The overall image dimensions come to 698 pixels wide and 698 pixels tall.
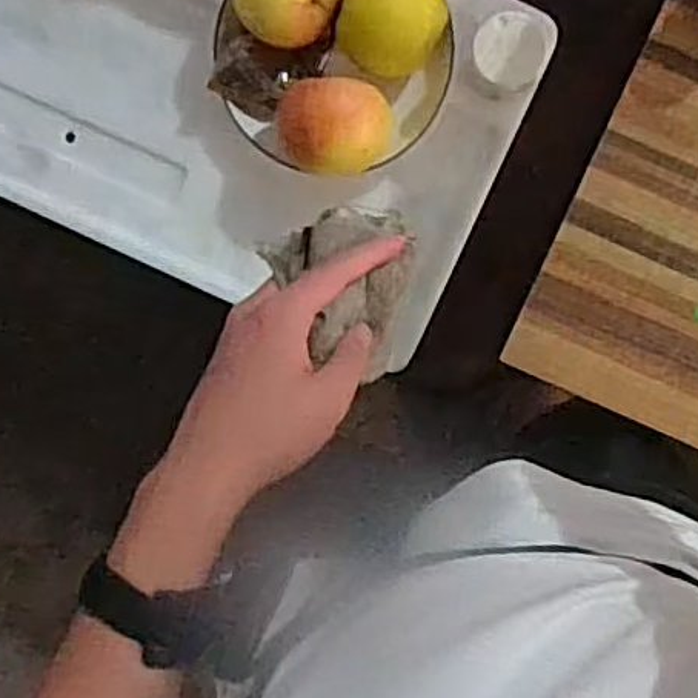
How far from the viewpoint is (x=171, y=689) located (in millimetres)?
440

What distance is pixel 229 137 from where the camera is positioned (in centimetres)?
69.6

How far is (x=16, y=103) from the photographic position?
704 millimetres

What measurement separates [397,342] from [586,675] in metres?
0.341

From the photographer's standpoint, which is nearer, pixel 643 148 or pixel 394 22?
pixel 394 22

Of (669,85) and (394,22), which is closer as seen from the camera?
(394,22)

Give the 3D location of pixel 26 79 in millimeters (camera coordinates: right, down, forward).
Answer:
(-255, -216, 704)

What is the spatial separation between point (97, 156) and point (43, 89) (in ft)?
0.219

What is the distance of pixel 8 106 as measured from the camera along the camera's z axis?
27.79 inches

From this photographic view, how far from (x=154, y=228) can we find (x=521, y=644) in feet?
1.463

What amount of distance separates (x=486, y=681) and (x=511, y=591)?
8.1cm

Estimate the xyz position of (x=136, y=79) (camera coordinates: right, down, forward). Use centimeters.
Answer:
(-16.7, -21.3, 69.4)

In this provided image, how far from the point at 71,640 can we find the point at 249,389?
145mm

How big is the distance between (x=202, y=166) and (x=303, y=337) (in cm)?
29.6

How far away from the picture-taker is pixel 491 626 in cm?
42.4

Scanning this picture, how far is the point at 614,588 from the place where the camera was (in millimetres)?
464

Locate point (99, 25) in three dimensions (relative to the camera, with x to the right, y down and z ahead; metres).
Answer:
(-0.195, -0.254, 0.690)

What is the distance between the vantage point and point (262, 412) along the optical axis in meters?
0.444

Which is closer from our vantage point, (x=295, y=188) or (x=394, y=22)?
(x=394, y=22)

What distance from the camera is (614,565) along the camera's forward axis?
1.585 ft

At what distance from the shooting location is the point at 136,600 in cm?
42.6
